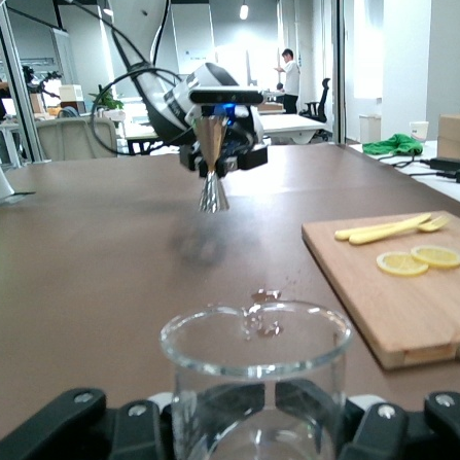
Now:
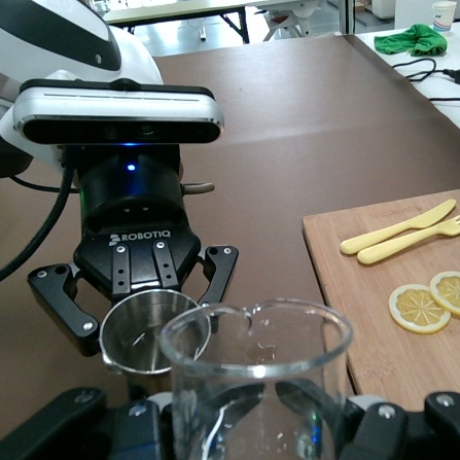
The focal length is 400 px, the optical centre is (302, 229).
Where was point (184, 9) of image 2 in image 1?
hidden
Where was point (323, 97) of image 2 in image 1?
[319, 173]
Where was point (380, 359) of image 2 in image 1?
[369, 288]
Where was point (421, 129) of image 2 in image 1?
[402, 188]
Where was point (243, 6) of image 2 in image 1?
hidden
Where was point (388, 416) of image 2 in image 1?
on the gripper
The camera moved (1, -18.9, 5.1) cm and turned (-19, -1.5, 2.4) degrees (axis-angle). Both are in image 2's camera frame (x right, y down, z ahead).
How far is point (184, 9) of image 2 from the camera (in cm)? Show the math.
In image 1: hidden, so can't triangulate
Estimated depth ≈ 221.2 cm
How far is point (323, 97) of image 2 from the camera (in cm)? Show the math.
In image 1: (319, 173)
Lens distortion: small
Corrected for the turn = (319, 173) rotated by (19, 1.5, -2.4) degrees = (326, 24)
Parallax in y = 24 − 97 = -73 px
Pixels from centre = 24 − 229 = -205 px
Depth = (focal length × move down − pixels from centre × move ahead) / parallax = (400 × (-18.9) − (-205) × 5.1) / (-73) = (-7560 − (-1045.5)) / (-73) = -6514.5 / (-73) = 89.2 cm
